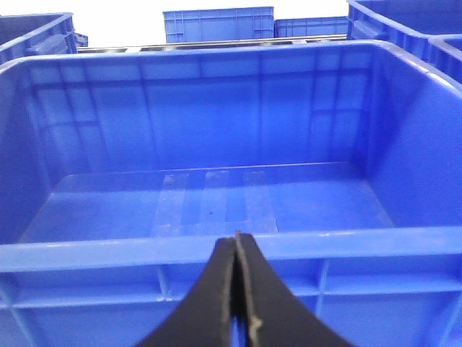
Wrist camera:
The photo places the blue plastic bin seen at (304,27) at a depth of 134 cm.
